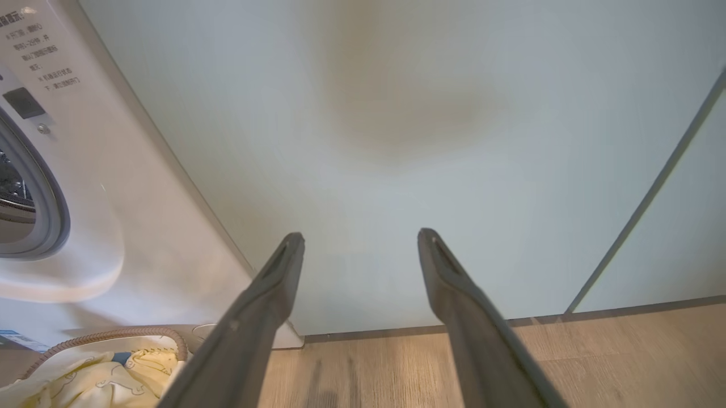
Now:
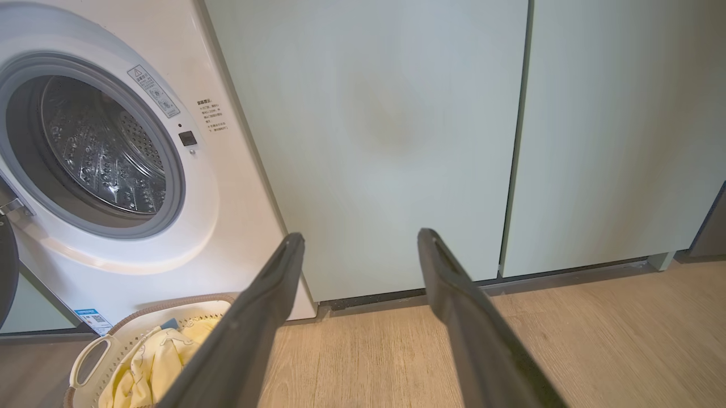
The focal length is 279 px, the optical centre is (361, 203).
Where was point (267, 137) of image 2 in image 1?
[172, 102]
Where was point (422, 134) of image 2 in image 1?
[517, 100]
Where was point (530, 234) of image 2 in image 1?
[637, 266]
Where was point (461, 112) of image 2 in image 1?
[617, 53]
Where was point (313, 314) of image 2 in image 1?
[300, 344]
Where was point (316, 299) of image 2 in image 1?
[302, 333]
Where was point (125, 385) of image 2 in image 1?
out of view
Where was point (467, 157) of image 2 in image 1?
[591, 149]
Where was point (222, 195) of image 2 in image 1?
[117, 209]
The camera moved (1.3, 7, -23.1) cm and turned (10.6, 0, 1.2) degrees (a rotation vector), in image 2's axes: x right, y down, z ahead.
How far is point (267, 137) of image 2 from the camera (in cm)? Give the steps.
Match in image 1: (172, 102)
Lens distortion: small
Without the rotation = (172, 102) rotated by (-10.6, 0, -1.2) degrees = (179, 161)
Shift in x = 179 − 267 = -88 px
Pixels from centre = 179 − 361 = -182 px
Depth = (focal length × move right − pixels from centre × move ahead) ÷ shift = (279 × 1.3 − (-182) × (-23.1)) ÷ (-88) = (362.7 − 4204.2) ÷ (-88) = -3841.5 ÷ (-88) = 43.7 cm
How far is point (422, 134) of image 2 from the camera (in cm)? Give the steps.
Match in image 1: (517, 100)
Lens distortion: small
Without the rotation = (517, 100) rotated by (-10.6, 0, -1.2) degrees = (508, 152)
Shift in x = 508 − 422 = 86 px
Pixels from centre = 508 − 361 = 147 px
Depth = (focal length × move right − pixels from centre × move ahead) ÷ shift = (279 × 1.3 − 147 × (-23.1)) ÷ 86 = (362.7 − (-3395.7)) ÷ 86 = 3758.4 ÷ 86 = 43.7 cm
